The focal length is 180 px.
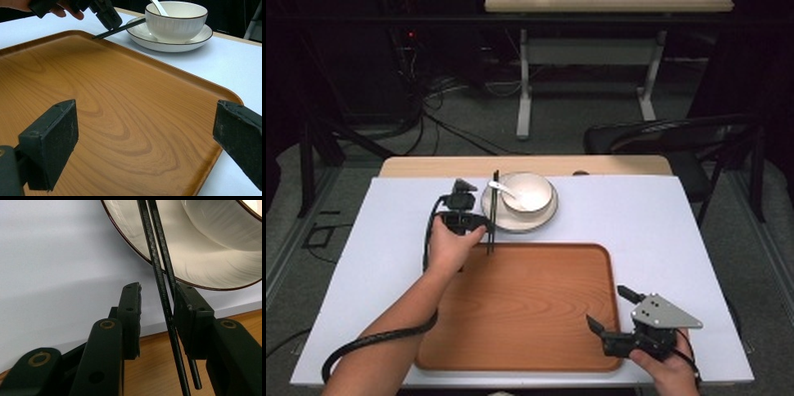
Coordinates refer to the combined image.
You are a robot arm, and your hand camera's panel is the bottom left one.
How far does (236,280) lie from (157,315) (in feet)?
0.226

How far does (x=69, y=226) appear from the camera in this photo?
0.134 meters

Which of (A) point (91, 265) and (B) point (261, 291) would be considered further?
(B) point (261, 291)

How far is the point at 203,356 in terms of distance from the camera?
0.079 metres

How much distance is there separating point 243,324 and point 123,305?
0.125 m

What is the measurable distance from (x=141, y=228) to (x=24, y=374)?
122 mm

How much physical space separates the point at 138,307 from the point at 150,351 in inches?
2.23

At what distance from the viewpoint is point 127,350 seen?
80 mm

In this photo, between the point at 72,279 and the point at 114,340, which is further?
the point at 72,279

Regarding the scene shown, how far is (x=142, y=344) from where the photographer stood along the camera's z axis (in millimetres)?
125

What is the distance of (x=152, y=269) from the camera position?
0.144 meters

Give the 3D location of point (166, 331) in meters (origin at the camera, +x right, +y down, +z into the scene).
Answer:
(0.026, 0.024, 0.128)

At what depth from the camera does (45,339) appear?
0.120m

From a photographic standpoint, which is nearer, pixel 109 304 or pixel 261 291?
pixel 109 304

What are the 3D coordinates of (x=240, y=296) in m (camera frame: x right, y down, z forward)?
(0.104, -0.001, 0.161)

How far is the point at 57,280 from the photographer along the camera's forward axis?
12.5 cm

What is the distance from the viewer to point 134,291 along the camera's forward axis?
9.4cm
